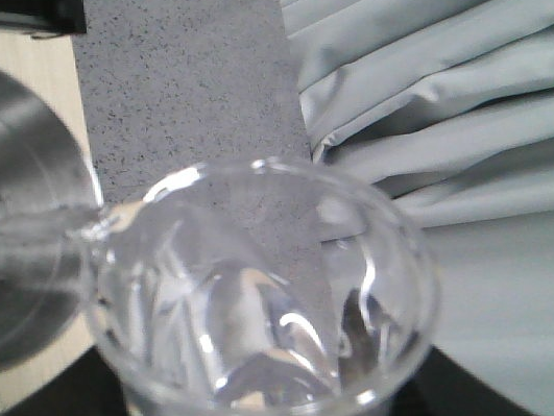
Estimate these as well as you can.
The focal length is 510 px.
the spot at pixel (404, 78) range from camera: 49.7 centimetres
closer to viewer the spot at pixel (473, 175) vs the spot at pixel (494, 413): the spot at pixel (494, 413)
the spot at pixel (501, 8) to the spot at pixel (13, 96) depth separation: 37.2 centimetres
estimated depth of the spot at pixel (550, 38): 43.9 centimetres
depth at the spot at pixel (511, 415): 7.0 centimetres
